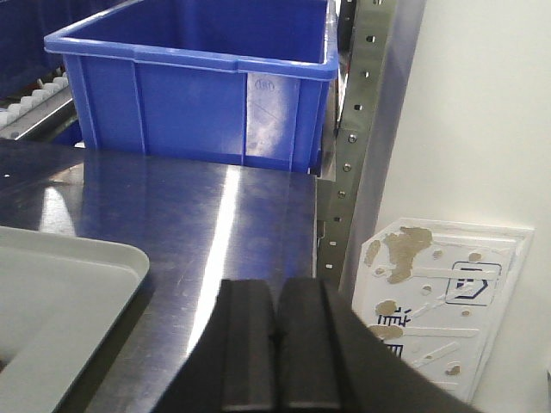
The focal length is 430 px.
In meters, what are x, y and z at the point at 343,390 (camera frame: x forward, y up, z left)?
(0.073, -0.034, -0.011)

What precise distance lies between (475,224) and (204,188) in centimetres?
54.3

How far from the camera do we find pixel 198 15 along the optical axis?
83.2cm

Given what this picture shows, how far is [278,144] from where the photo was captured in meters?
0.541

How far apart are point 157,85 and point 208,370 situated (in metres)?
0.483

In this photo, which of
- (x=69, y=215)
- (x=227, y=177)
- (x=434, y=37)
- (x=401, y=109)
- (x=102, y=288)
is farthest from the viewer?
(x=401, y=109)

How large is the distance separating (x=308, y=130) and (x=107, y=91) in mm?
252

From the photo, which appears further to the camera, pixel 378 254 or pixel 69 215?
pixel 378 254

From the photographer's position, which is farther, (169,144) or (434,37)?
(434,37)

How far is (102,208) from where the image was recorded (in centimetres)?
43.6

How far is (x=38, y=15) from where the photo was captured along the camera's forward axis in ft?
2.476

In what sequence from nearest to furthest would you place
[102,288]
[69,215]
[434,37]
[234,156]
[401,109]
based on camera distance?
[102,288] < [69,215] < [234,156] < [434,37] < [401,109]

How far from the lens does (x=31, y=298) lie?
31.0 cm

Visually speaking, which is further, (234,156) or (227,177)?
(234,156)

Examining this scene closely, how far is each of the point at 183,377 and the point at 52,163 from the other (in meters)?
0.519

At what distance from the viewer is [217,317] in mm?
95

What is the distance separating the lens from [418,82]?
671mm

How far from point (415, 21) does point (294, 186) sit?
337mm

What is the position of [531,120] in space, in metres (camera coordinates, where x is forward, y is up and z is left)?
(0.694, 0.114, -0.412)

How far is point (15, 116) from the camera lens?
0.681 metres

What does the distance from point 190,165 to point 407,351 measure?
0.649 metres

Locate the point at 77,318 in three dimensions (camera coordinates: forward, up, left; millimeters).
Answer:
(297, -88, 138)

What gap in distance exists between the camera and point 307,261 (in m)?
0.378
